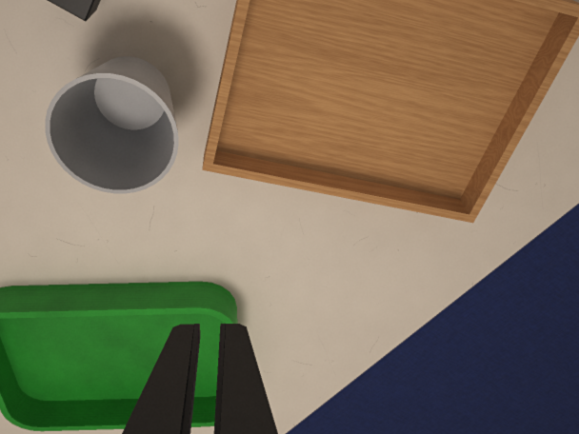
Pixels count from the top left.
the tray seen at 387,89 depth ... 417 mm
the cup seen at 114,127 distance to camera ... 409 mm
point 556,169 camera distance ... 474 mm
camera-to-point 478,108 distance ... 432 mm
